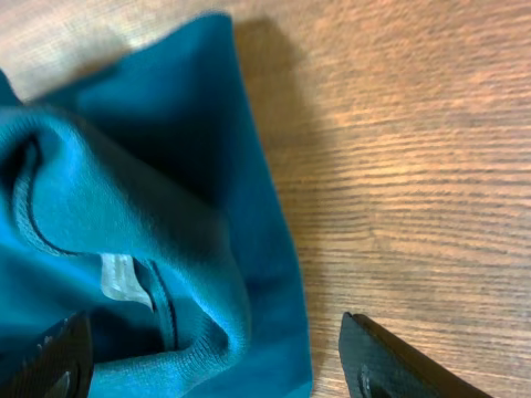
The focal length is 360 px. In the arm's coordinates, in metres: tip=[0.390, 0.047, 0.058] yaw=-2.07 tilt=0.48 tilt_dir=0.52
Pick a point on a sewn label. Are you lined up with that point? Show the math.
Sewn label: pixel (121, 286)
Going straight down, the gripper lands at: (279, 263)
Error right in the image ≈ -0.060 m
Error up in the image ≈ -0.012 m
Image right, in the arm's axes = (cos(yaw), sin(yaw)) = (cos(-2.07), sin(-2.07)) = (-0.479, -0.878)
Image up, in the arm's axes = (-sin(yaw), cos(yaw)) = (0.878, -0.479)
Move = error right · image right + error up · image up = -0.060 · (-0.479, -0.878) + (-0.012) · (0.878, -0.479) = (0.018, 0.058) m
Target = tip + move = (0.390, 0.047) + (0.018, 0.058) = (0.408, 0.105) m
Length of the move = √(0.018² + 0.058²) = 0.061 m
Lined up (within 0.02 m)? 0.061 ≥ 0.02, so no
